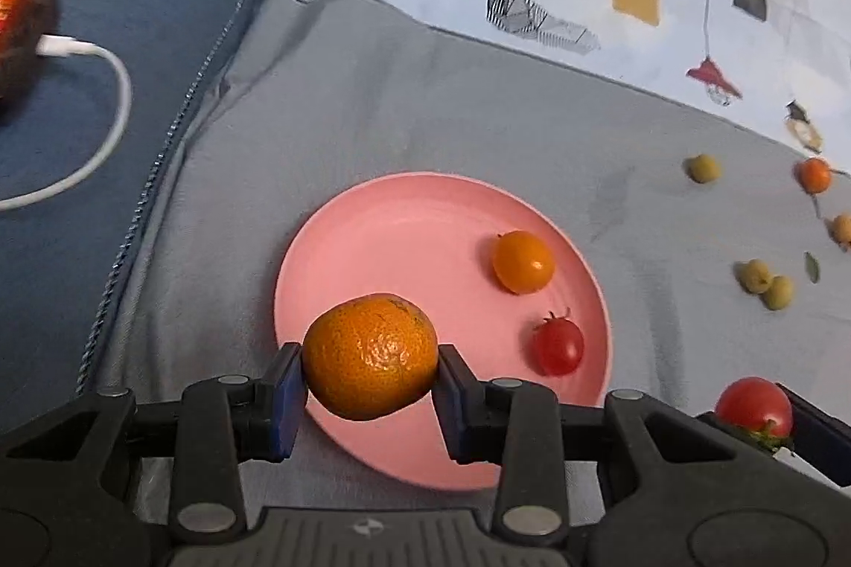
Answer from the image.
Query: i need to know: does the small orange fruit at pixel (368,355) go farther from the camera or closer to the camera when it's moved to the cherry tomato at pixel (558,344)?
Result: Farther.
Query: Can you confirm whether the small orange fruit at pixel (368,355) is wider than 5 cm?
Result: Nope.
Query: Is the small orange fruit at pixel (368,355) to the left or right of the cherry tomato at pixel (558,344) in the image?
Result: Left.
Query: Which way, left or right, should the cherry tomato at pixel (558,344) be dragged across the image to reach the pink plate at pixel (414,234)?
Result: Left.
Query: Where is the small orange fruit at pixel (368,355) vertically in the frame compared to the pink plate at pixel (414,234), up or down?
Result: Down.
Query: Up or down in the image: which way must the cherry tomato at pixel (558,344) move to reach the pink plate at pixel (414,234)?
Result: Up.
